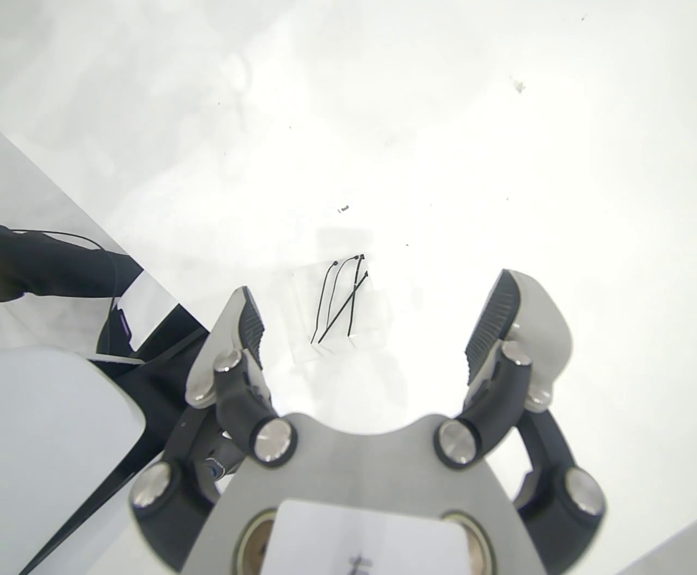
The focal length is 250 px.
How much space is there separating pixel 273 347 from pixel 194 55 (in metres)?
0.311

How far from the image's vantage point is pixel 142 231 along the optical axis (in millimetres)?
264

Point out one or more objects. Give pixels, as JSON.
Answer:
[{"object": "small clear bag", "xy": [337, 310]}]

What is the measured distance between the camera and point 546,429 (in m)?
0.071

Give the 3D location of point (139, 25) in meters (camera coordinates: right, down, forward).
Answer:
(-0.235, -0.248, 0.245)

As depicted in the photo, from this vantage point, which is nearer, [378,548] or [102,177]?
[378,548]

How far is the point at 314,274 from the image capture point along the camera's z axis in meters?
0.259

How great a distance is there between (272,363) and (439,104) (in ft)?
1.056

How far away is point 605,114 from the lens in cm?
23.2

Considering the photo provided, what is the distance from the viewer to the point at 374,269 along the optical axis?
0.839ft

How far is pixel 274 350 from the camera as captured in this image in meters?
0.267

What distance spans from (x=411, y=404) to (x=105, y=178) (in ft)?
1.350

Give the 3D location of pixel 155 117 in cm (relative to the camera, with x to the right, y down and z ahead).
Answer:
(-22.3, -15.8, 25.3)

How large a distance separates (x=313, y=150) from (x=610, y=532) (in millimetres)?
530

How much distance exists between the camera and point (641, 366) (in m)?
0.251

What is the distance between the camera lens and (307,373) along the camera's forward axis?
0.267m

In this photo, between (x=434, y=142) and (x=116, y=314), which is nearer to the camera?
(x=434, y=142)

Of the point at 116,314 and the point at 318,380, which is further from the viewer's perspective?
the point at 116,314
